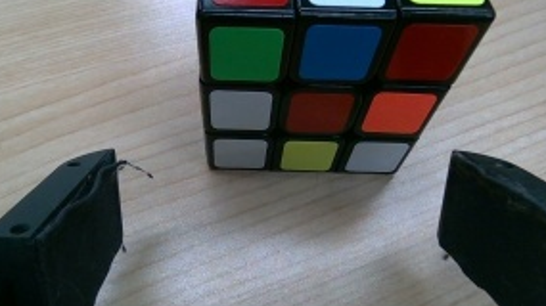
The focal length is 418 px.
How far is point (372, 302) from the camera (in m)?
0.104
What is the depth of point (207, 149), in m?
0.114
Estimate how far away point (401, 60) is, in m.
0.078
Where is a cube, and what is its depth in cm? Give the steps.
Location: (323, 60)
Edges: (199, 55), (468, 55)
Size in the image = 468 - 199 = 269 px
Actual size ~ 5.0 cm
Depth = focal length * actual size / size in the image = 418 * 5.0 / 269 = 7.8 cm
